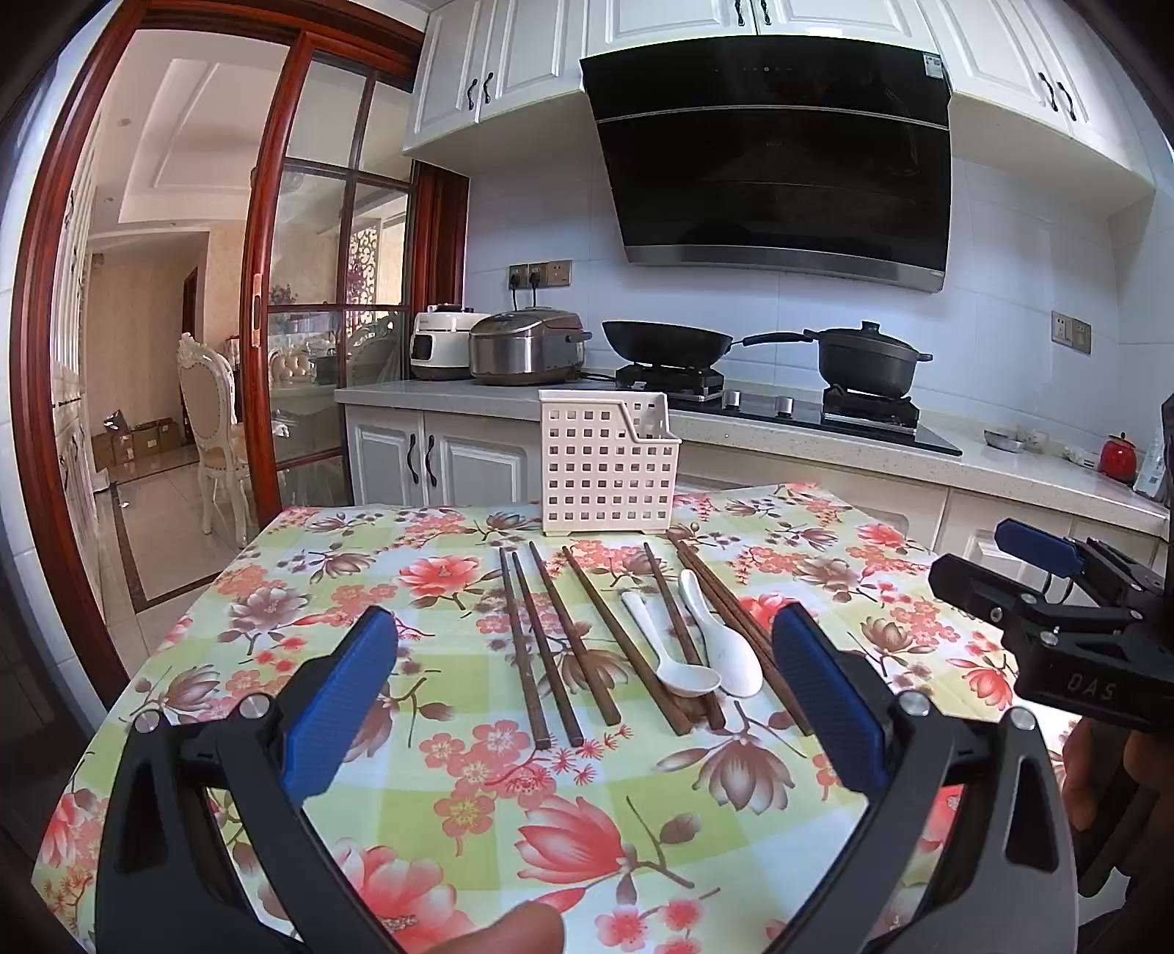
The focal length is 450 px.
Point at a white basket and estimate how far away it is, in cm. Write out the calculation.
Pixel: (609, 448)
Endpoints: (542, 462), (677, 460)
Apparent span = √((677 - 542)² + (462 - 460)²) = 135 px
Real span ≈ 14.0 cm
Distance from the camera = focal length × real span / apparent span = 450 × 14.0 / 135 = 46.7 cm
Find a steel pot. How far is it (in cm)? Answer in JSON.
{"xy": [858, 359], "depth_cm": 74.6}
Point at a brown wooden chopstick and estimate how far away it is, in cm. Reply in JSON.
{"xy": [596, 687], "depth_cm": 26.1}
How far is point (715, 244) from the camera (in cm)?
104.8
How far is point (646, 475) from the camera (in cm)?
47.0
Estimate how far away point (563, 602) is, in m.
0.358
